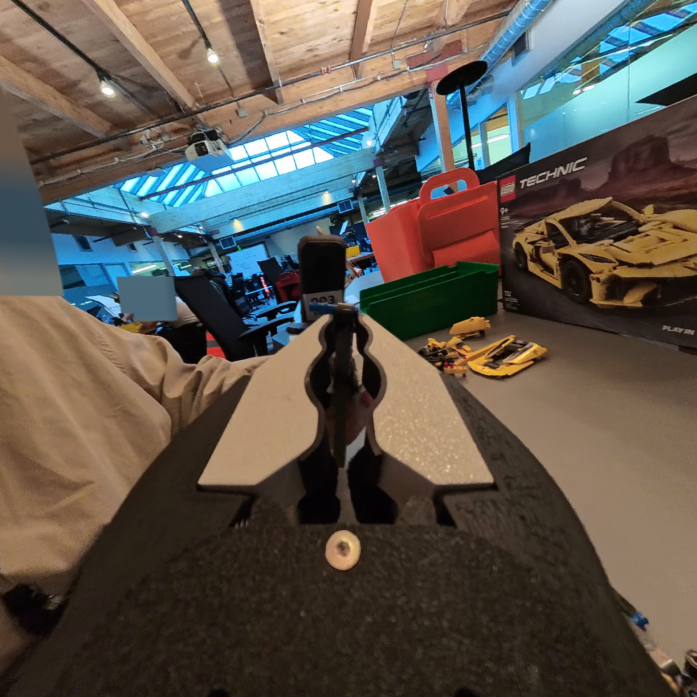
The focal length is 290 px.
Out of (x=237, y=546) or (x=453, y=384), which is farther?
(x=453, y=384)

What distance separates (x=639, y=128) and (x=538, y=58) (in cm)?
576.9

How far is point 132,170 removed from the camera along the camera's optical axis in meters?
4.264

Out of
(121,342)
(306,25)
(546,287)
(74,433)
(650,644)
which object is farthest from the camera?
(306,25)

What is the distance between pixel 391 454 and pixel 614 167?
50.3 cm

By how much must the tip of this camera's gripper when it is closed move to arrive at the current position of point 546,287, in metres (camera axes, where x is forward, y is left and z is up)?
(0.357, -0.346, 0.091)

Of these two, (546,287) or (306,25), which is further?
(306,25)

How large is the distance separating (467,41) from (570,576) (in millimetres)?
6330

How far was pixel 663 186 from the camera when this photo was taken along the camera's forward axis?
12.80 inches

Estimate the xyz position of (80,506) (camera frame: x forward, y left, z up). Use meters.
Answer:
(0.245, 0.224, -0.133)

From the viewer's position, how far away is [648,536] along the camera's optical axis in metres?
0.189

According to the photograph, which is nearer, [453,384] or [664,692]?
[664,692]

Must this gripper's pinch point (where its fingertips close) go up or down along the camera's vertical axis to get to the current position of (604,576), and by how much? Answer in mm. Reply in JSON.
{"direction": "down", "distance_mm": 54}

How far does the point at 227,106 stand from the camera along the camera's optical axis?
4167mm

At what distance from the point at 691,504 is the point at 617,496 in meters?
0.039

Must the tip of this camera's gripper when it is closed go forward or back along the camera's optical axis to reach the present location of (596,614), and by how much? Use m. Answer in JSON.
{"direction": "back", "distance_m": 0.107}

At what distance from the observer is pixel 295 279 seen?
3.210m

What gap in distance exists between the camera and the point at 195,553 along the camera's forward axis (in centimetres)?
4.9

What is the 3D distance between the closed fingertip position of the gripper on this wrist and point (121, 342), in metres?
0.346

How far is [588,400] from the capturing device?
0.318m

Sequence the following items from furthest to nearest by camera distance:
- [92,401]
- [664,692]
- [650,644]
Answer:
[92,401], [650,644], [664,692]

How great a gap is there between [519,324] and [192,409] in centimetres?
56.9

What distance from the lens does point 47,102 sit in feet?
10.072

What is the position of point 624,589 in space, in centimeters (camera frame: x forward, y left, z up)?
(16.9, -16.0, -13.9)

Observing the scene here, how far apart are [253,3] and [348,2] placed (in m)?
1.249

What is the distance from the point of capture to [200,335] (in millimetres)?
3109

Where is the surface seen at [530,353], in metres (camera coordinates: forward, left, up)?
(0.412, -0.257, -0.006)
